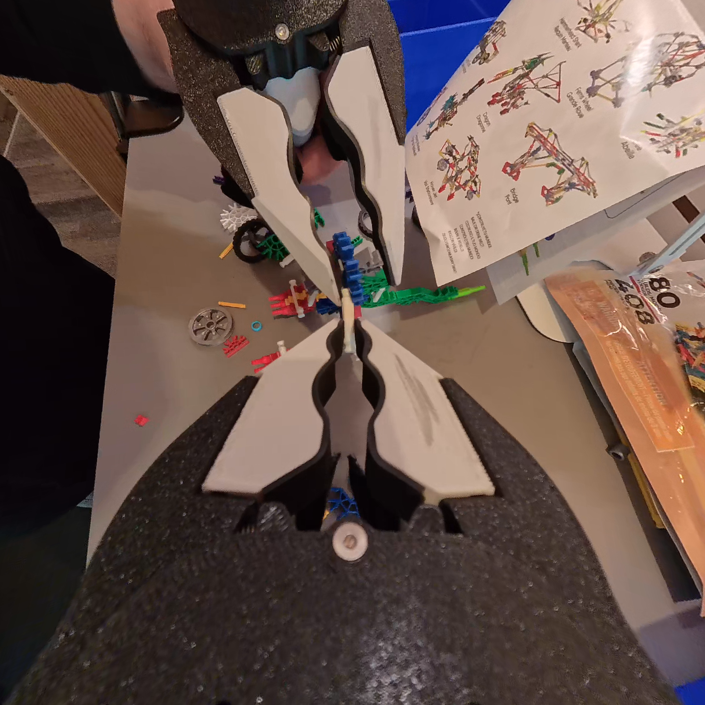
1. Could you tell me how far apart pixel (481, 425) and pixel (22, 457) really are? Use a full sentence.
Taking depth into account, pixel (481, 425) and pixel (22, 457) are 0.336 metres apart.
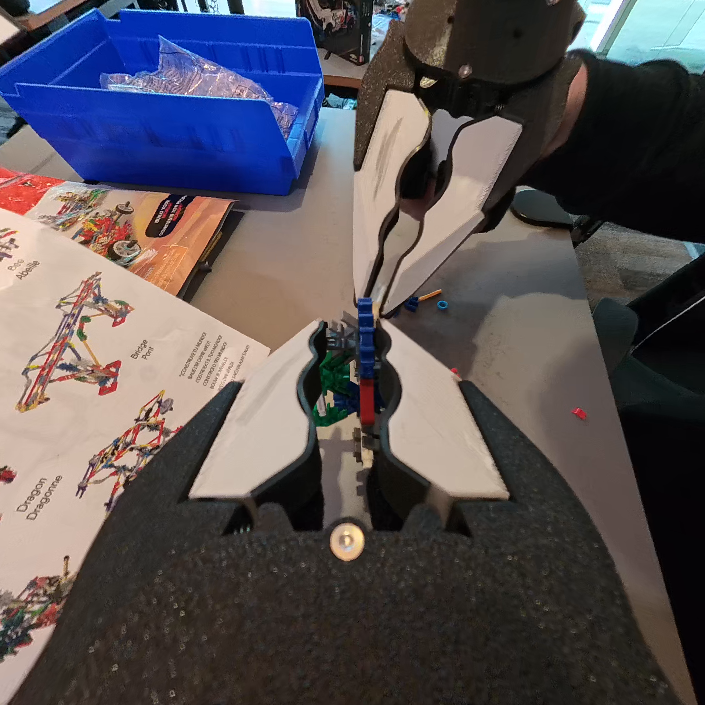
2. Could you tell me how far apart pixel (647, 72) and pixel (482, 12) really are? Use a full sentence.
Taking depth into account, pixel (647, 72) and pixel (482, 12) are 0.154 metres apart.
